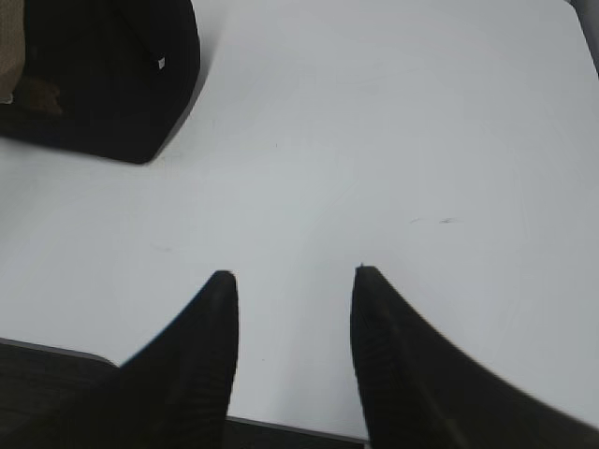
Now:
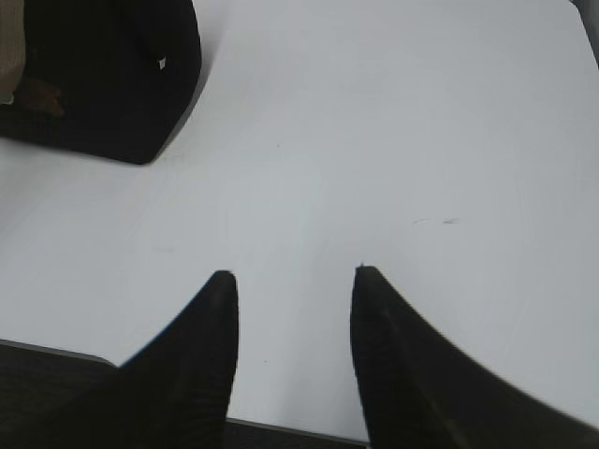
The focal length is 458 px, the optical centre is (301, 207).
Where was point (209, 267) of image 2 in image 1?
[209, 267]
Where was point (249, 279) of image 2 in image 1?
[248, 279]
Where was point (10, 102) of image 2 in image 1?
[9, 101]
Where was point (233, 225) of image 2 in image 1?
[233, 225]
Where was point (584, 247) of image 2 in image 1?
[582, 246]
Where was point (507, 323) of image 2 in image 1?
[506, 322]
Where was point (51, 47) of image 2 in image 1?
[50, 47]
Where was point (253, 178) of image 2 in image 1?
[252, 178]
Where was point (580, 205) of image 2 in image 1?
[578, 204]
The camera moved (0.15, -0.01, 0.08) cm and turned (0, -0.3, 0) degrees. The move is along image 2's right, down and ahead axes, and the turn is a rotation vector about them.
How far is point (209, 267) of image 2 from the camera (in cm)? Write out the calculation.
Same point in image 1: (209, 267)
Lens distortion: small
With the camera's turn undone = (209, 267) rotated by (0, 0.3, 0) degrees = (211, 267)
Parallax in x = 211 - 209 = 2 px, too small to triangulate
Depth: about 36.6 cm
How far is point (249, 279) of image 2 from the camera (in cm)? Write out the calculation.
Same point in image 1: (248, 279)
Lens distortion: small
With the camera's turn undone = (248, 279) rotated by (0, 0.3, 0) degrees = (250, 279)
Parallax in x = 250 - 249 = 1 px, too small to triangulate
Depth: about 36.1 cm
